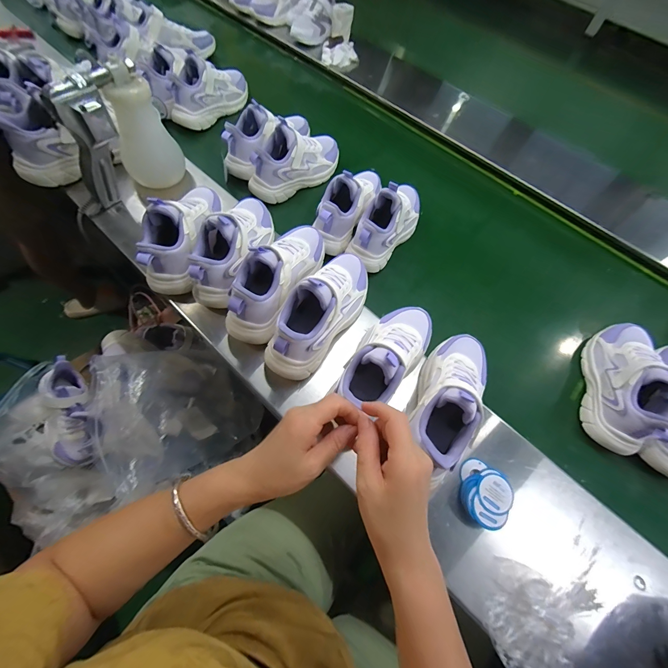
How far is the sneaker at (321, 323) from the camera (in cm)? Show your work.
Opposite edges: (359, 259), (271, 371)
Actual size parallel to the image plane ≈ 21.7 cm
Apparent size = √((359 - 271)² + (371 - 259)²) = 142 px
Focal length ≈ 310 px
Distance from the camera = focal length · actual size / apparent size = 310 · 21.7 / 142 = 47.4 cm
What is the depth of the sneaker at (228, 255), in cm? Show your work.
Opposite edges: (264, 203), (195, 301)
Actual size parallel to the image plane ≈ 19.5 cm
Apparent size = √((264 - 195)² + (301 - 203)²) = 120 px
Distance from the camera = focal length · actual size / apparent size = 310 · 19.5 / 120 = 50.4 cm
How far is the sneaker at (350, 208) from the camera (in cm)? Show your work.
Opposite edges: (373, 171), (326, 253)
Actual size parallel to the image plane ≈ 18.7 cm
Apparent size = √((373 - 326)² + (253 - 171)²) = 95 px
Distance from the camera = focal length · actual size / apparent size = 310 · 18.7 / 95 = 61.0 cm
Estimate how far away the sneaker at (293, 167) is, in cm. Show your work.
Opposite edges: (292, 127), (266, 203)
Actual size parallel to the image plane ≈ 17.4 cm
Apparent size = √((292 - 266)² + (203 - 127)²) = 80 px
Distance from the camera = focal length · actual size / apparent size = 310 · 17.4 / 80 = 67.4 cm
